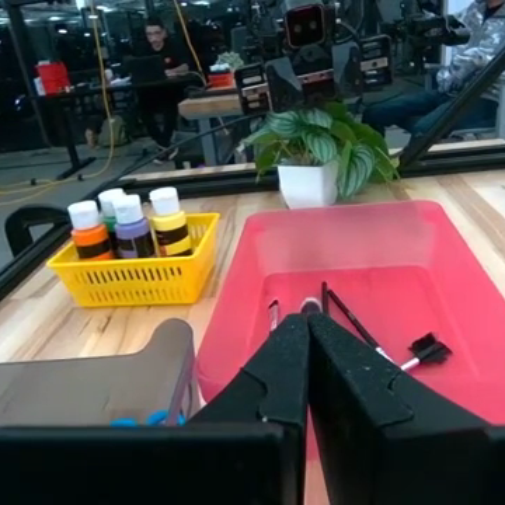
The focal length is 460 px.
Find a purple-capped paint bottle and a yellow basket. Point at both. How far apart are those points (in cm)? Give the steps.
Purple-capped paint bottle: pixel (131, 229), depth ≈ 45.7 cm
Yellow basket: pixel (152, 281), depth ≈ 44.4 cm
Gap in the image plane ≈ 5.7 cm
Depth gap = 45.7 - 44.4 = 1.3 cm
Straight-line distance = √(gap in the image plane² + depth gap²) = √(5.7² + 1.3²) = 5.8 cm
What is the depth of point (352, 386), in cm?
6.9
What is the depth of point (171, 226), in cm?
46.8
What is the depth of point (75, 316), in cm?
46.3
